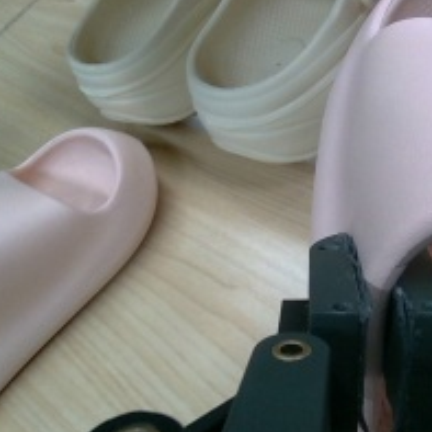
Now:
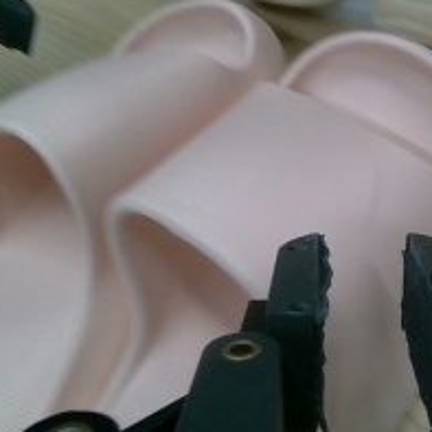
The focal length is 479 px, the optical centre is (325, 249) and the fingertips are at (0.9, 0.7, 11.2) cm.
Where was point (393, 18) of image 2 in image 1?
[221, 140]
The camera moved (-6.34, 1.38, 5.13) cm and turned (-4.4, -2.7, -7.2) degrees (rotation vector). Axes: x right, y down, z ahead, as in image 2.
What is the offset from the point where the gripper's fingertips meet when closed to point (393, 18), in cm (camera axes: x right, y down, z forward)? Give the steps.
Match in image 1: (221, 140)
Lens distortion: small
Without the rotation = (221, 140) rotated by (4.4, 2.7, 7.2) degrees = (259, 91)
Parallax in x = 259 − 393 = -134 px
Pixels from centre = 259 − 325 = -66 px
Depth = (focal length × move right − pixels from centre × move ahead) / parallax = (479 × (-6.34) − (-66) × 5.13) / (-134) = (-3036.86 − (-338.58)) / (-134) = -2698.28 / (-134) = 20.1 cm
Right of the camera = (x − centre x) × depth / focal length = (393 − 325) × 20.1 / 479 = 2.9 cm
Down from the camera = (y − centre y) × depth / focal length = (18 − 249) × 20.1 / 479 = -9.7 cm
From the fingertips = (right, down, depth) − fingertips = (2.9, -9.7, 20.1) − (0.9, 0.7, 11.2) = (2.0, -10.4, 8.9) cm
Between the fingers? no
